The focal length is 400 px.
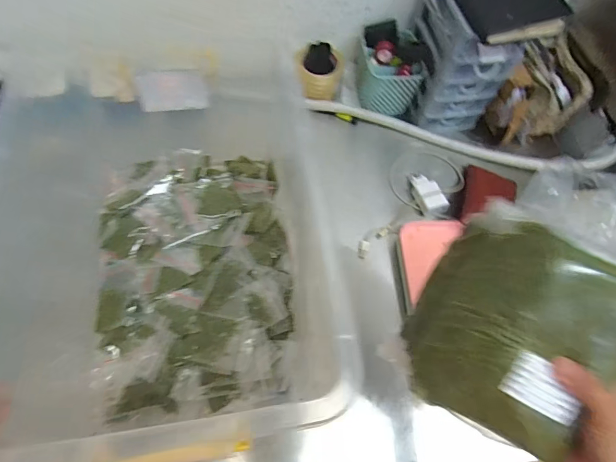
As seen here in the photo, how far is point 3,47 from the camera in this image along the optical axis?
77.1cm

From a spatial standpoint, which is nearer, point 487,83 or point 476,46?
point 476,46

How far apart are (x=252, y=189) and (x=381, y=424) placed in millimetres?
605

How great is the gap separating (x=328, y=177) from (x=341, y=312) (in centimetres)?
33.0

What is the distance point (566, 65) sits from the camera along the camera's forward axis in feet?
2.62

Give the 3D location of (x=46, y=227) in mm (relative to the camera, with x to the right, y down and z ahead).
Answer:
(-494, -6, 757)

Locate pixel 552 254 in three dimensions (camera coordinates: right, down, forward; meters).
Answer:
(0.197, 0.019, 0.324)

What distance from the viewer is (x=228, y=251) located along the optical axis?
635 mm

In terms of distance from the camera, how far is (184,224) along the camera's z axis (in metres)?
0.64

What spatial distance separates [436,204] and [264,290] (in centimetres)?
36.2

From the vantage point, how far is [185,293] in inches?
23.90

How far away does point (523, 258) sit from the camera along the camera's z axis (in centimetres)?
33.5

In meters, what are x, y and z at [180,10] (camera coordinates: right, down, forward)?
(-0.267, -0.463, 0.840)

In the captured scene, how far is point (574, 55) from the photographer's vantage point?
79.7 cm

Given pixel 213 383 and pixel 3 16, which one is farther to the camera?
pixel 3 16

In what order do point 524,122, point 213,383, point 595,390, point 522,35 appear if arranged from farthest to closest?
point 524,122 → point 522,35 → point 213,383 → point 595,390

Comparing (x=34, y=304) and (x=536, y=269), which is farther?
(x=34, y=304)

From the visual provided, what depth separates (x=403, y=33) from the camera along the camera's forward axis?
0.79 meters

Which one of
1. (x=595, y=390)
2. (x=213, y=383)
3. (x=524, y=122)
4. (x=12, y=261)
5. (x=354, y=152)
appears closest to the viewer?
(x=595, y=390)

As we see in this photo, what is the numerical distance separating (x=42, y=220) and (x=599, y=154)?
42.51 inches

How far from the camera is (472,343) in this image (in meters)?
0.35

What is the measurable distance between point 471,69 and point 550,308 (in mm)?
522

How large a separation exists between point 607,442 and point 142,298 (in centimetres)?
55.6
